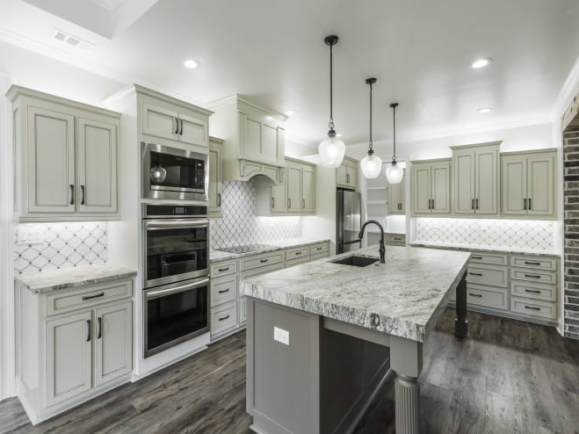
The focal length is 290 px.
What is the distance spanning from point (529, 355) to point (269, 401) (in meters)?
2.76

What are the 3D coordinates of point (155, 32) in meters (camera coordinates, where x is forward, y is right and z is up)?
(2.18, -0.99, 1.38)

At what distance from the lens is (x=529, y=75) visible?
2926 mm

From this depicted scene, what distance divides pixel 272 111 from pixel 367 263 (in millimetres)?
2347

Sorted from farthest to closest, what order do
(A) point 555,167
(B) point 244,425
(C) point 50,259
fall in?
(A) point 555,167 > (C) point 50,259 > (B) point 244,425

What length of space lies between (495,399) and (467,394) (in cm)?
19

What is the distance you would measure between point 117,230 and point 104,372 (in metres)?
1.17

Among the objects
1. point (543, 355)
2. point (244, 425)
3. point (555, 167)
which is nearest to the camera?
point (244, 425)

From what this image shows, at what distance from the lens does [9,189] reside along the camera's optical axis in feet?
7.33

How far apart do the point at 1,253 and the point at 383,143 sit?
5447 millimetres

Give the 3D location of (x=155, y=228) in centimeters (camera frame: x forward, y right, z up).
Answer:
(254, -117, -10)

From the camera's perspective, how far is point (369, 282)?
1.89 meters

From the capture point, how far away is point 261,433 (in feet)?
6.13

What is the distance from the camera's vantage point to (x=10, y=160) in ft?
7.35

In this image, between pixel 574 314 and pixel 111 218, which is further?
pixel 574 314

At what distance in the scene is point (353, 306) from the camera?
4.67ft

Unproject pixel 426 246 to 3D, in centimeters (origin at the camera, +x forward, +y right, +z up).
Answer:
(453, 213, -46)

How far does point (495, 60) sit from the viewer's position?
2.61 meters

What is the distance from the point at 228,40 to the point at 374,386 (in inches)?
116

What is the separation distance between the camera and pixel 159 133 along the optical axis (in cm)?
260

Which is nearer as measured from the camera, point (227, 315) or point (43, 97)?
point (43, 97)

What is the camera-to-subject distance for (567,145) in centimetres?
338

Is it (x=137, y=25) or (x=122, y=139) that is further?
(x=122, y=139)
